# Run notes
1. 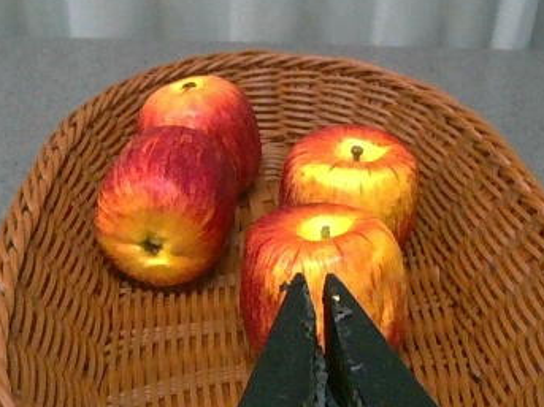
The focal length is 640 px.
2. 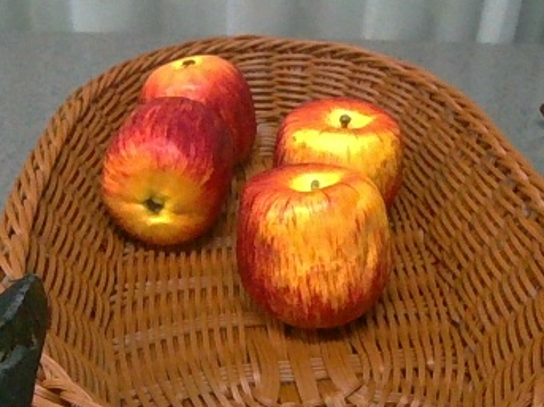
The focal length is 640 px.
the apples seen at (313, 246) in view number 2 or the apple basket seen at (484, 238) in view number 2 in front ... apples
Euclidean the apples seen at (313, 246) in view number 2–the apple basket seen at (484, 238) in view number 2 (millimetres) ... 96
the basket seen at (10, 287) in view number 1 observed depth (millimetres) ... 232
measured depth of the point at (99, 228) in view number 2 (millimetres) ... 320
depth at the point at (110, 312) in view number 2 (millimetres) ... 290
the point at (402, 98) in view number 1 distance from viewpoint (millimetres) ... 387
